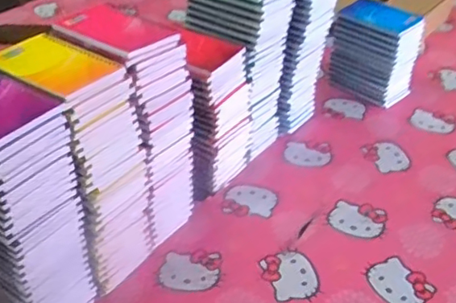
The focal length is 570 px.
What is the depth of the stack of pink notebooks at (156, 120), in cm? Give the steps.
Endpoints: (87, 7), (188, 219)
Physical size ≈ 31.2 cm
Size in the image = √((188 − 87)² + (219 − 7)²) = 235 px
Depth = focal length × physical size ÷ size in the image = 570 × 31.2 ÷ 235 = 75.7 cm
